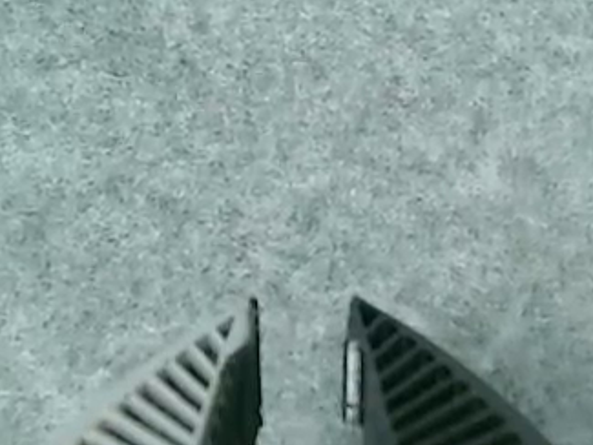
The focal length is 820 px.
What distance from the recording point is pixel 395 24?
201mm

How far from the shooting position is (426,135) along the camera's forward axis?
189mm

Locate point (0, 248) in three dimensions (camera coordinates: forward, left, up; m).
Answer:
(0.183, 0.064, -0.006)

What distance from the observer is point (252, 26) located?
7.91 inches

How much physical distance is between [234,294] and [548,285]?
6.8 cm

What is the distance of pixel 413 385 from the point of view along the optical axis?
10.5 centimetres

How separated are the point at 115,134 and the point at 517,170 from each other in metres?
0.092

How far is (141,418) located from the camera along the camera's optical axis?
10.1 cm

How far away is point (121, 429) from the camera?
0.323ft

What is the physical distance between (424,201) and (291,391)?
0.051 metres

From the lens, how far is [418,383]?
10.6cm

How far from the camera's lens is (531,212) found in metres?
0.181

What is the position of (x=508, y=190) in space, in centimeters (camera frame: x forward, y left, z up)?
(18.5, -4.8, 0.7)

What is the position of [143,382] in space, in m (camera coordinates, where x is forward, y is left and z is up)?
(0.106, 0.019, -0.020)

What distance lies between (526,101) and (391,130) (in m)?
0.034

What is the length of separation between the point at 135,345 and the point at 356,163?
6.2cm

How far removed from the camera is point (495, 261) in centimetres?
17.8

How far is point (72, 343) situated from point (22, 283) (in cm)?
1.8
